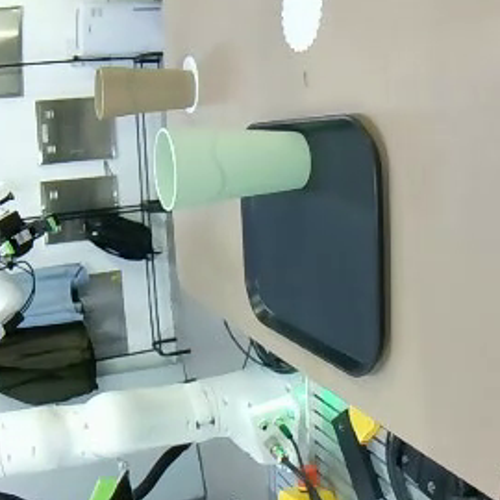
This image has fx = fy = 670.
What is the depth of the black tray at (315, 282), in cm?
75.0
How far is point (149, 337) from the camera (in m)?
4.615
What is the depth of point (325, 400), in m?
1.109
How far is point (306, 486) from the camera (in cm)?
111.4
